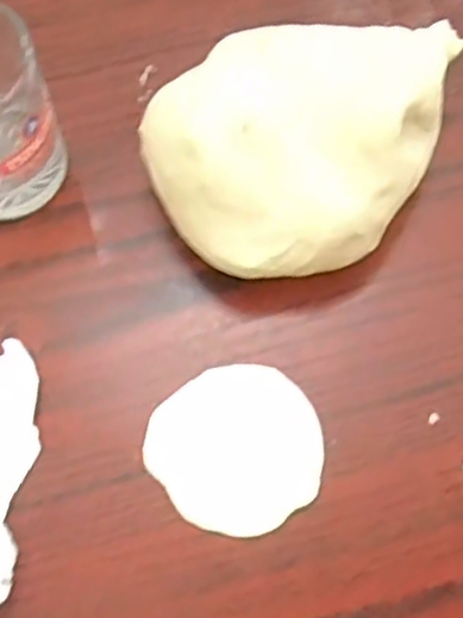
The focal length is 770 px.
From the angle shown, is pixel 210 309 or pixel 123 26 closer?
pixel 210 309

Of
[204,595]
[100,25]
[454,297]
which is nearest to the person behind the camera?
[204,595]

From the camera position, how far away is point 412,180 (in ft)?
1.140

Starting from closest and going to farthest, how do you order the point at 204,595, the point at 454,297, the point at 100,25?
the point at 204,595
the point at 454,297
the point at 100,25

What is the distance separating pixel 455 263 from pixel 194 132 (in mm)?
141

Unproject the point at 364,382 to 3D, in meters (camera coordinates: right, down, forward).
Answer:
(0.060, 0.033, 0.350)

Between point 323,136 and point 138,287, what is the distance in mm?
112

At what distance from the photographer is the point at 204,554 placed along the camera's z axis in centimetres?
32.5

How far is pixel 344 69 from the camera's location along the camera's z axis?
1.150 feet

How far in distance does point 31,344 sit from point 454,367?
0.195 meters

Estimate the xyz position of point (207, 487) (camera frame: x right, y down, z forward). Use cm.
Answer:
(-1.0, 7.7, 33.5)

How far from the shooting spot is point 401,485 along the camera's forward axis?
1.104 ft

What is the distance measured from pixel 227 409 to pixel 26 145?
148 mm

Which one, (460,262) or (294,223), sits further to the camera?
(460,262)

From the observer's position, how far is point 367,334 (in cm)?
35.7

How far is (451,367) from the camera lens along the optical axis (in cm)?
35.4

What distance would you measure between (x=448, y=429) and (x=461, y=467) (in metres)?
0.017

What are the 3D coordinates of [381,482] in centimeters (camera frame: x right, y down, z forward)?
(6.5, 7.6, 33.7)

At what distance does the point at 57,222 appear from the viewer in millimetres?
384

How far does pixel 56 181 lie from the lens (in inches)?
15.51

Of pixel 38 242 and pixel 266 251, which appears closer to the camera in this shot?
pixel 266 251

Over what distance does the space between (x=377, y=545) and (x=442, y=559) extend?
0.089ft

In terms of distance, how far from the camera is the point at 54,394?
13.81 inches
